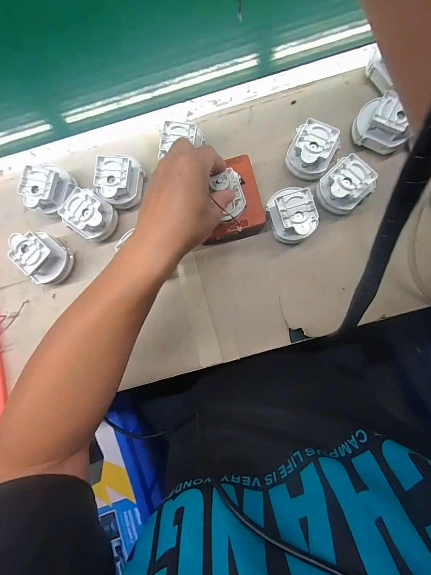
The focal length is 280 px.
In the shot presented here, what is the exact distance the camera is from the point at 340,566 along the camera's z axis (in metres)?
0.17

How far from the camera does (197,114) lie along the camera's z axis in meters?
0.42

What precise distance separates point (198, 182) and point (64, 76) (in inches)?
40.09

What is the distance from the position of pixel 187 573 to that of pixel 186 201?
0.902 ft

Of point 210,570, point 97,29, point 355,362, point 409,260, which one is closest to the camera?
point 210,570

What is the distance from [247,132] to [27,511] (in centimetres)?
47.6

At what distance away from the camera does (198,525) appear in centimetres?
21.4

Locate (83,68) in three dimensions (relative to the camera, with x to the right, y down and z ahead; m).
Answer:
(-0.437, -0.725, 0.937)

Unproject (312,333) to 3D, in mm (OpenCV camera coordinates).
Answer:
(130, 62, 378)

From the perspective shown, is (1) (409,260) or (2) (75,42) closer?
(1) (409,260)

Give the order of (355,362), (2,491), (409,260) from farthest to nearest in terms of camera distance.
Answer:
(355,362)
(409,260)
(2,491)

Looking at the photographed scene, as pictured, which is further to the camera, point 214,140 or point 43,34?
point 43,34

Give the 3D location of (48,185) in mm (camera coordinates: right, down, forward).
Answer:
(-222, -135, 375)

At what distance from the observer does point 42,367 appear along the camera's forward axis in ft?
0.79

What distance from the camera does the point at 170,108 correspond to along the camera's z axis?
43.4 cm

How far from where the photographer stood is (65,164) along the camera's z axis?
422 millimetres

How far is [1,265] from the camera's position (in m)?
0.42

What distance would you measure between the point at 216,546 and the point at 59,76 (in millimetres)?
1248

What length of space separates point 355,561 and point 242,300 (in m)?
0.27

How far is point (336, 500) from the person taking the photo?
20.0 centimetres

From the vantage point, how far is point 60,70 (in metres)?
0.91

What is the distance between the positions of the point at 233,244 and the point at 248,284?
0.197 ft

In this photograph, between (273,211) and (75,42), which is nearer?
(273,211)
